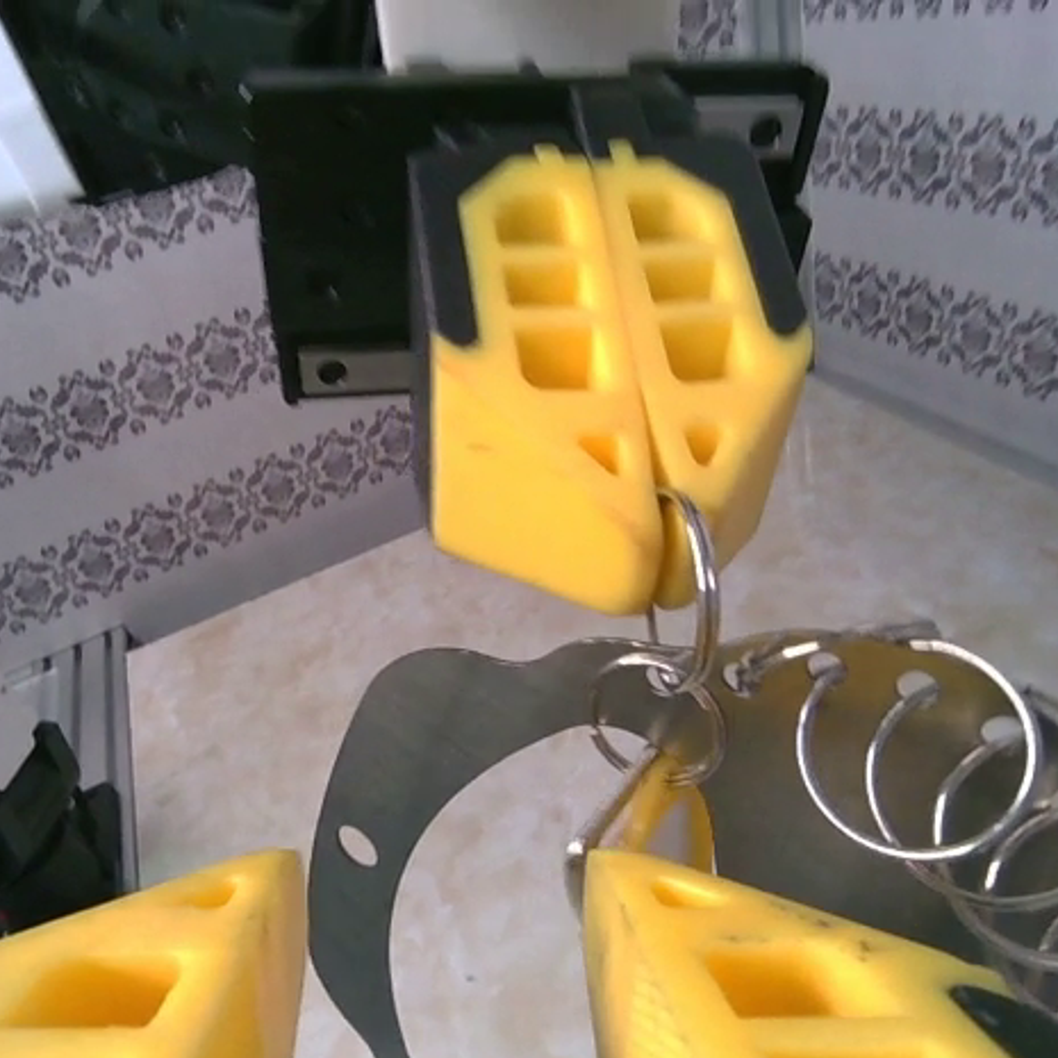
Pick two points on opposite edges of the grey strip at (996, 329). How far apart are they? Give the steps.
Physical size ≈ 6.6 cm
Edges: (983, 379), (1005, 300)
Size in pixels = sqrt((1005 - 983)^2 + (379 - 300)^2) = 82 px
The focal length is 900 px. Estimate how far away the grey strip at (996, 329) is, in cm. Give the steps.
Distance = focal length * physical size / size in pixels = 900 * 6.6 / 82 = 72.4 cm
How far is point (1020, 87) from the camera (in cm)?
60.2
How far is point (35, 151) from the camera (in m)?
0.239
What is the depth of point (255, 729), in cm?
67.6
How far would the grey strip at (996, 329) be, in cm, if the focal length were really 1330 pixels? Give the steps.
Distance = focal length * physical size / size in pixels = 1330 * 6.6 / 82 = 107.0 cm
